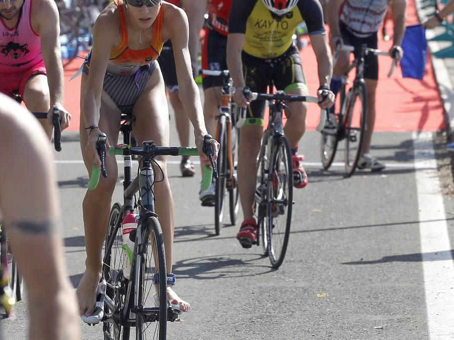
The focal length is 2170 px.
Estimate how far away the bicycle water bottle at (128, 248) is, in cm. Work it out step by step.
Edge pixels: (133, 210), (125, 278)
Actual size ≈ 30.5 cm
Apparent size = √((133 − 125)² + (278 − 210)²) = 68 px
Distance from the camera = focal length × actual size ÷ apparent size = 2170 × 30.5 ÷ 68 = 973.3 cm
